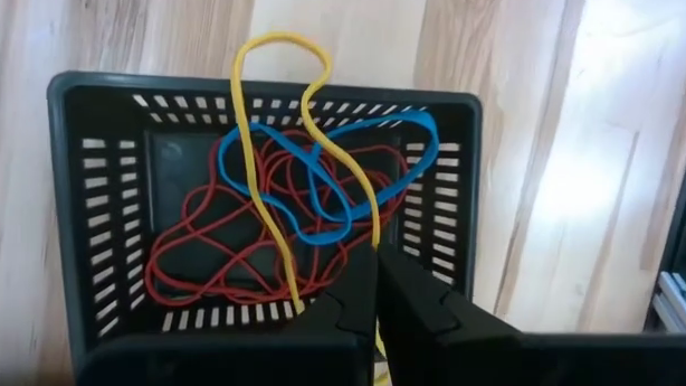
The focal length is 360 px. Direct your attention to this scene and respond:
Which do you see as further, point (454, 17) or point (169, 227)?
point (454, 17)

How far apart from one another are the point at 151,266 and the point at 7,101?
0.298 ft

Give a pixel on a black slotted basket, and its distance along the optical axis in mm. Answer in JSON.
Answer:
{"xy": [98, 217], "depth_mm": 132}

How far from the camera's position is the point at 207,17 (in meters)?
0.169

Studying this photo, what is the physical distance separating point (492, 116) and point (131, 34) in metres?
0.194

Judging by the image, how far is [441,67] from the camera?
8.06 inches

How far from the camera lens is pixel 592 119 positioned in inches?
9.40

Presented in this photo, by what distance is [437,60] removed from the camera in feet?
0.668

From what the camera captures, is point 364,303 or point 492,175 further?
point 492,175

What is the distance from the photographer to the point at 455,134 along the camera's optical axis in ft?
0.528

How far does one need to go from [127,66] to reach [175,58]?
0.021 m

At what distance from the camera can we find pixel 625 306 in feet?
0.879

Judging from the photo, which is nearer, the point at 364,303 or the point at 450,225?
the point at 364,303

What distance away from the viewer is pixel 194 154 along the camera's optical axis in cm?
17.2

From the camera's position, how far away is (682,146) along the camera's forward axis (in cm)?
26.5

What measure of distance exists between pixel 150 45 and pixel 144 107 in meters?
0.044

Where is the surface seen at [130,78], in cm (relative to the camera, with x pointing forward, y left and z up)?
(11.5, 6.8, 3.6)

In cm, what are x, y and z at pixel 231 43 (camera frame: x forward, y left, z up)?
(17.3, 5.3, 7.2)

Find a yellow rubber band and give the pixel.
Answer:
[250,161]
